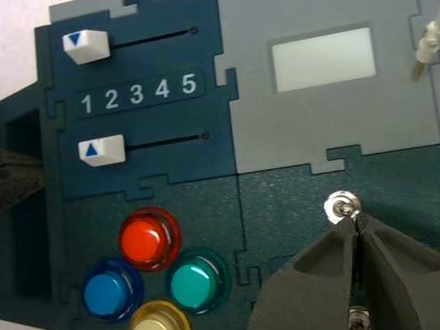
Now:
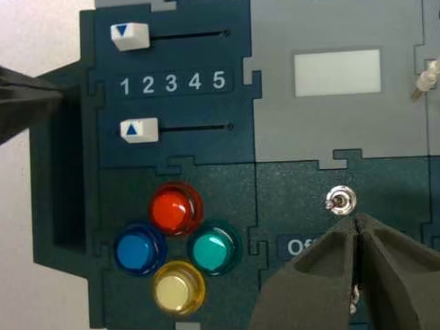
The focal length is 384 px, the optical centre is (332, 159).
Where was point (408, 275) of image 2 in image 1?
on the gripper
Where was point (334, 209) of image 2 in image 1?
[334, 219]
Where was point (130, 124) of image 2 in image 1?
[90, 143]
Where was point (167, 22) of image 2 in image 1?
[128, 28]
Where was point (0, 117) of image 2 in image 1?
moved
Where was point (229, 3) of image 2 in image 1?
out of view
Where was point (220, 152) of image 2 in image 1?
[196, 166]
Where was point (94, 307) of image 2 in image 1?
out of view
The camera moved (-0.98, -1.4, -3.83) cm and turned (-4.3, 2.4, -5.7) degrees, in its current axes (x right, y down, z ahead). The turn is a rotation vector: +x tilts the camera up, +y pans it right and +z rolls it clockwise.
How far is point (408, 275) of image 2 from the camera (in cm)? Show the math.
In image 1: it moves with the camera, so can't triangulate
Depth by eye ≈ 8.6 cm
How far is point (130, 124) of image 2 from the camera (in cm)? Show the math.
In image 1: (90, 143)
Lens distortion: small
Corrected for the turn = (90, 143) rotated by (4.3, -2.4, 5.7) degrees = (69, 87)
Parallax in x = 69 − 130 = -61 px
Pixels from centre = 69 − 332 = -263 px
Depth = (focal length × move right − pixels from centre × move ahead) ÷ parallax = (384 × (-0.98) − (-263) × (-3.83)) ÷ (-61) = (-376.32 − 1007.29) ÷ (-61) = -1383.61 ÷ (-61) = 22.7 cm
